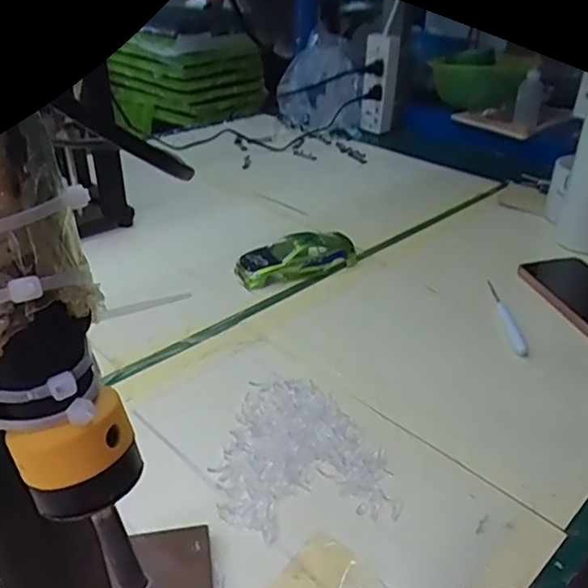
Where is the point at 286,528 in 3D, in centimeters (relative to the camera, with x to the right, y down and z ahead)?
(-0.5, 14.6, 37.1)

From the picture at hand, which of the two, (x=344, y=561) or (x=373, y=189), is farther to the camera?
(x=373, y=189)

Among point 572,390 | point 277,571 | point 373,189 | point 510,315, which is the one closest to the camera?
point 277,571

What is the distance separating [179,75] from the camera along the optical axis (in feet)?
6.37

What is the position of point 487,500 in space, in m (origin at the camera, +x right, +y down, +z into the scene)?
(0.127, 0.135, 0.391)

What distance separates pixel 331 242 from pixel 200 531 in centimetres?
37.1

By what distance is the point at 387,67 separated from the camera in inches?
38.30

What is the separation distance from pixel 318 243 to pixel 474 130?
43.6cm

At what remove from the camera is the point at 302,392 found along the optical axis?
0.48 metres

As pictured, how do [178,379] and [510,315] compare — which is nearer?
[178,379]

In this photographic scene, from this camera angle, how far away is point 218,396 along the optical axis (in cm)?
47.2

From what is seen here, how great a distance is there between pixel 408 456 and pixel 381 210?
566 millimetres

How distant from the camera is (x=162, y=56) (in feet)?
6.44

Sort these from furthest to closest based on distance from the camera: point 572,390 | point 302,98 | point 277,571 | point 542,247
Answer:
1. point 302,98
2. point 542,247
3. point 572,390
4. point 277,571

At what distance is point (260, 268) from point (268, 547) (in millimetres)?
310

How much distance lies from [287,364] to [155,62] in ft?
5.79

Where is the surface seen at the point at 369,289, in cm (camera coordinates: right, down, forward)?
(7.7, -0.5, 61.1)

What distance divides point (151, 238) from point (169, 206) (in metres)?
0.08

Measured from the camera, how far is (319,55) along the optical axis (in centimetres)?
99.3

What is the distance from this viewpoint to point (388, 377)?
49.9 centimetres

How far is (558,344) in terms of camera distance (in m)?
0.55

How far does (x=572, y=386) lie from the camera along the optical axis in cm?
48.7
